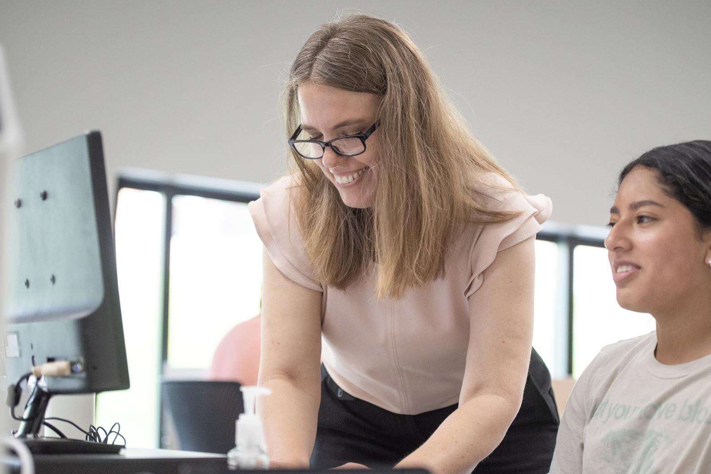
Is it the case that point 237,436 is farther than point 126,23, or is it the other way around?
point 126,23

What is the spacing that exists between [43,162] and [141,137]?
3.27 m

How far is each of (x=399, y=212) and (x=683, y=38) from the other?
5.59m

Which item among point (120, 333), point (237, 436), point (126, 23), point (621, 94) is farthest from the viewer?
point (621, 94)

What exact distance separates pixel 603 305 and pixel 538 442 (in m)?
4.92

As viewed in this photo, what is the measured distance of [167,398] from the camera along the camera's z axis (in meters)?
2.40

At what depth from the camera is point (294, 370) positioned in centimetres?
134

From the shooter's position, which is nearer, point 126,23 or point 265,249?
point 265,249

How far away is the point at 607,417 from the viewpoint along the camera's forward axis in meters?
1.24

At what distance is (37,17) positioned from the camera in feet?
13.4

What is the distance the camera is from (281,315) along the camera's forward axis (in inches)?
53.7

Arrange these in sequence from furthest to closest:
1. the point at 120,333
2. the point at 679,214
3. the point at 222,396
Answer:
1. the point at 222,396
2. the point at 679,214
3. the point at 120,333

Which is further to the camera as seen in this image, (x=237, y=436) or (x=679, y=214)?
(x=679, y=214)

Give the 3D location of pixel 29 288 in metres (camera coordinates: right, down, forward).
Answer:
(-0.45, 0.07, 1.13)

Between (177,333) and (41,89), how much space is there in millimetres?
1471

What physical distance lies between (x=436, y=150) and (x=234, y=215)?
356 centimetres

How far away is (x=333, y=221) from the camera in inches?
54.2

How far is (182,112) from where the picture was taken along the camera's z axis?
439 centimetres

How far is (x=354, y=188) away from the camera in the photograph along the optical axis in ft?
4.31

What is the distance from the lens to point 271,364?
1.33m

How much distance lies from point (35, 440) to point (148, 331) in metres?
3.56

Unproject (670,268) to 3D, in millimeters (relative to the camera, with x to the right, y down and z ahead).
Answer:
(469, 47, 1214)

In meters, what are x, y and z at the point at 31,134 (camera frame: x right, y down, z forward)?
(-1.57, -0.50, 3.95)
